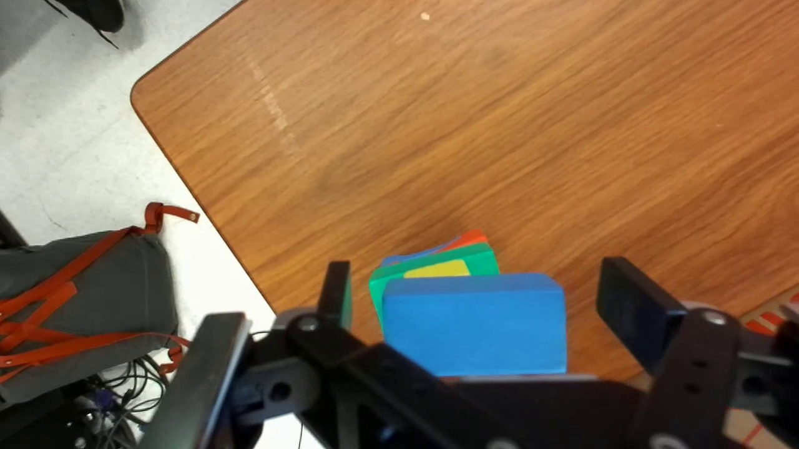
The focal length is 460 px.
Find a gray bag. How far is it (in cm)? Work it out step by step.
Pixel: (125, 287)
Edges: (76, 237), (115, 365)
Span in the image = √((115 - 76)² + (365 - 237)²) = 134 px
Physical span ≈ 27.5 cm
Depth = focal length × physical span / span in the image = 460 × 27.5 / 134 = 94.4 cm
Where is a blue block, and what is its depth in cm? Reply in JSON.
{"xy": [475, 330], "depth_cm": 14.3}
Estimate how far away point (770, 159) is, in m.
0.277
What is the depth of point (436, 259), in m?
0.212
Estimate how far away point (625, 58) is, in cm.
27.6
